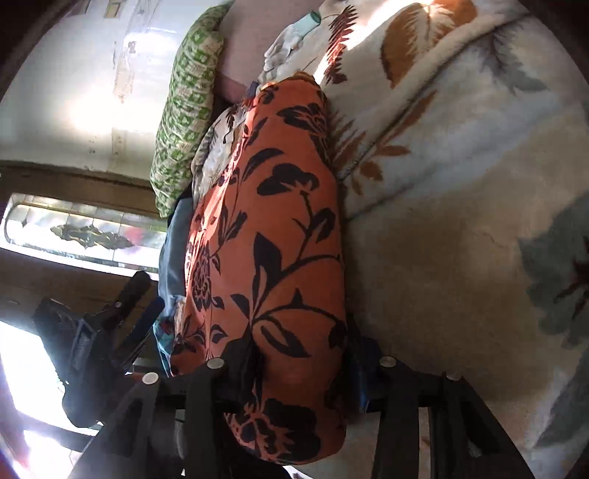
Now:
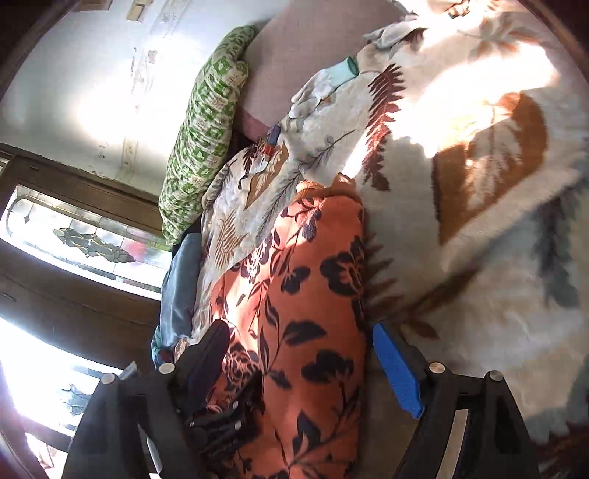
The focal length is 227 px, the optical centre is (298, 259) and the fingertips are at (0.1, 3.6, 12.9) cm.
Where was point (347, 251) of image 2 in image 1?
[304, 106]
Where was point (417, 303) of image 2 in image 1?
[381, 134]
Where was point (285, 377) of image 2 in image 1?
[241, 215]
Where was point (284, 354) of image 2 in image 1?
[241, 194]
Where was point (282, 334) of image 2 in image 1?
[241, 178]
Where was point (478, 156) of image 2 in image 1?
[418, 34]
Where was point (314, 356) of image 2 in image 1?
[270, 172]
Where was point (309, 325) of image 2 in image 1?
[265, 151]
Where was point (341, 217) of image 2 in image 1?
[297, 90]
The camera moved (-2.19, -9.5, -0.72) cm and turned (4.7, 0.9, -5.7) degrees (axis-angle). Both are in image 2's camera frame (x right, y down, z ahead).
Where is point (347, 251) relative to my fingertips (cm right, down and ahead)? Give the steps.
Match in image 1: (304, 106)
Lens distortion: too large to triangulate
Estimated depth ≈ 16.1 cm
Right of the camera = (x - centre x) · depth / focal length = (347 - 298) · 16.1 / 227 = 3.5 cm
Down from the camera = (y - centre y) · depth / focal length = (251 - 259) · 16.1 / 227 = -0.6 cm
Offset = (right, down, depth) - fingertips = (3.5, -0.6, 16.1) - (0.1, 3.6, 12.9) = (3.4, -4.2, 3.2) cm
Between the fingers? no
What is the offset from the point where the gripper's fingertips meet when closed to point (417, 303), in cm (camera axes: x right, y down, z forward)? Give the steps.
Match in image 1: (381, 134)
Lens distortion: too large to triangulate
Estimated depth ≈ 14.2 cm
Right of the camera ≈ 8.3 cm
Down from the camera ≈ 3.1 cm
Offset = (right, down, depth) - fingertips = (8.3, 3.1, 14.2) - (0.1, 3.6, 12.9) = (8.2, -0.5, 1.3) cm
Between the fingers? no
